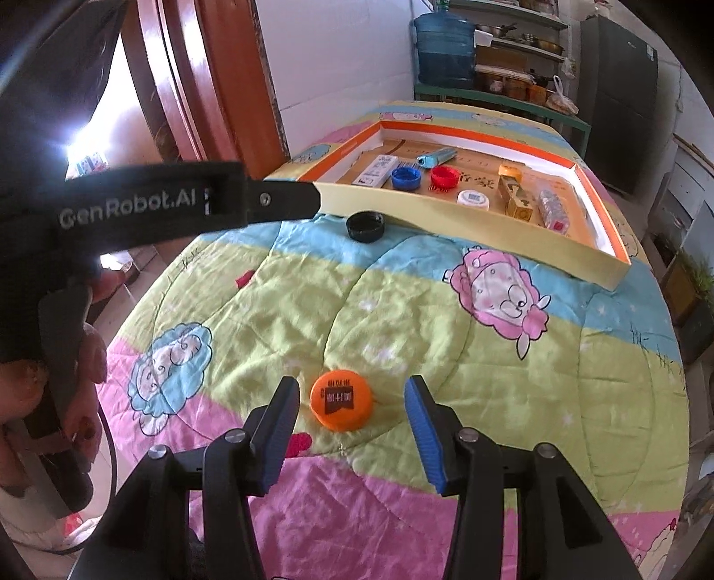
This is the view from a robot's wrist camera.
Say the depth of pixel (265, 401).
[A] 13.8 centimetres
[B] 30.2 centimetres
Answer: [A]
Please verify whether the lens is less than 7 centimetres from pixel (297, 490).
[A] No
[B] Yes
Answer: [A]
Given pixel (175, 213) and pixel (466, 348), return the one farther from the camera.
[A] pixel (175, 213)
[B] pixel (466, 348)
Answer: [B]
